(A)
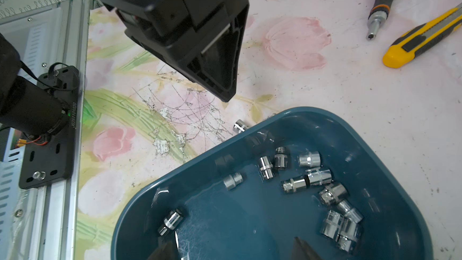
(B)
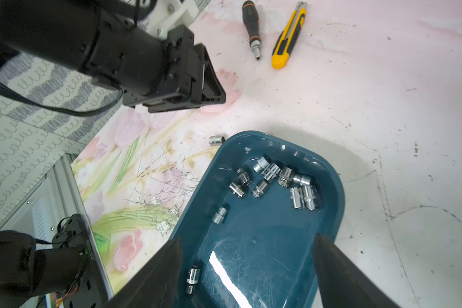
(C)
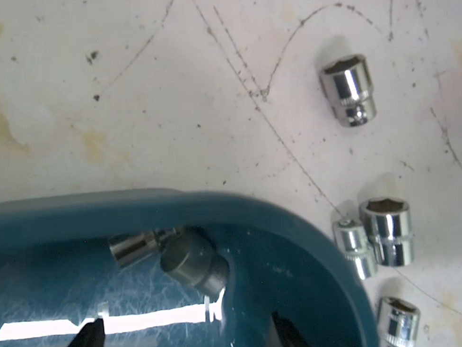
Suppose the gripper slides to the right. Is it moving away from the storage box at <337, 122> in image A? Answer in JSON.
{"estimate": false}
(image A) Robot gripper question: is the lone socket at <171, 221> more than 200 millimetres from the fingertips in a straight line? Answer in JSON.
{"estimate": false}
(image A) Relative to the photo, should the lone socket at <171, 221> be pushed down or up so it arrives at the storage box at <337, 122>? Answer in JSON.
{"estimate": "up"}
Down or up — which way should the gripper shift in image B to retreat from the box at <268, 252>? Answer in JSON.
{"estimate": "up"}
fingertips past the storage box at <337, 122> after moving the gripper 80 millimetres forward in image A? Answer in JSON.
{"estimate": false}
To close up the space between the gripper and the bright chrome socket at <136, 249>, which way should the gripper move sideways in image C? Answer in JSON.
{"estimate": "left"}
